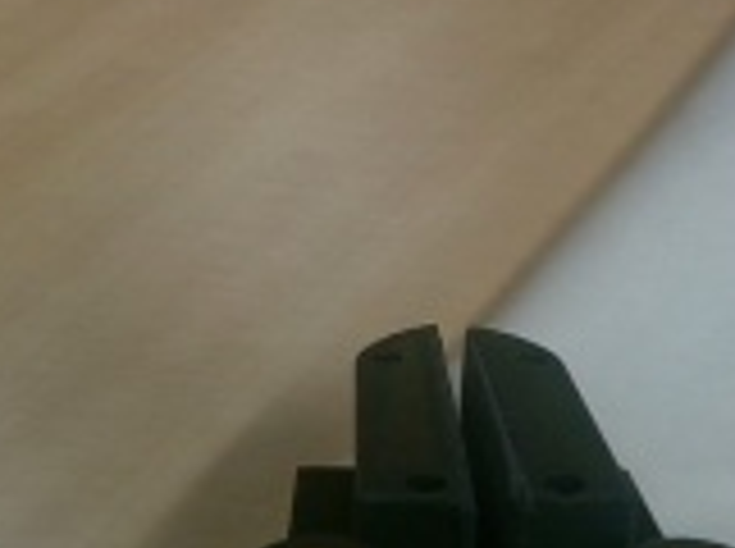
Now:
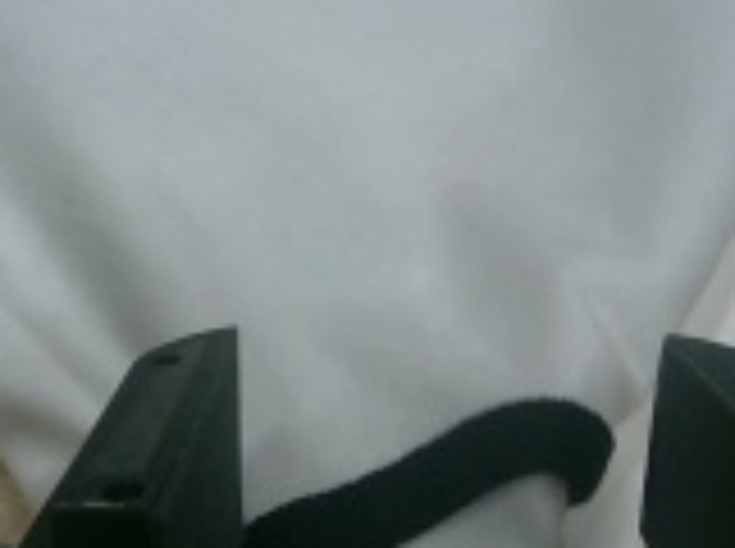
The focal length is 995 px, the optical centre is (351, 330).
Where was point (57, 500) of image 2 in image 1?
on the gripper
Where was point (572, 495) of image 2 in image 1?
out of view
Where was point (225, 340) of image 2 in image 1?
on the gripper
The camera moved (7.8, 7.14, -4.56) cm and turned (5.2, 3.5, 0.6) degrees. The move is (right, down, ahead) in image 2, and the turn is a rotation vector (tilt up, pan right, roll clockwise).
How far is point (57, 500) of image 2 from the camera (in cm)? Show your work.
Same point in image 1: it moves with the camera, so can't triangulate
Depth ~ 7.0 cm
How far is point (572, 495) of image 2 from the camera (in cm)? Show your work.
Same point in image 1: out of view, so can't triangulate
Depth ~ 11.7 cm
